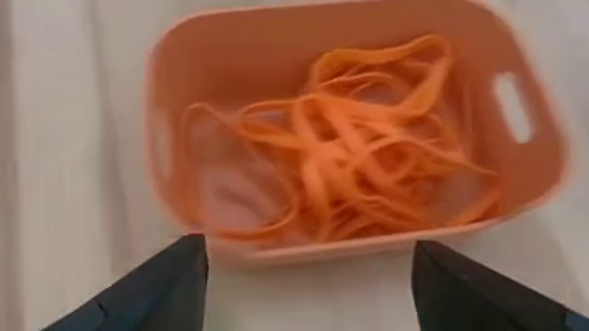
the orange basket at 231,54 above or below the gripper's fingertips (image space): above
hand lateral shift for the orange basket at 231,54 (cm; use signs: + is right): -2.6
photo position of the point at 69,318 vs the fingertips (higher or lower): lower
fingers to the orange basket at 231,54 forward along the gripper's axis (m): 0.137
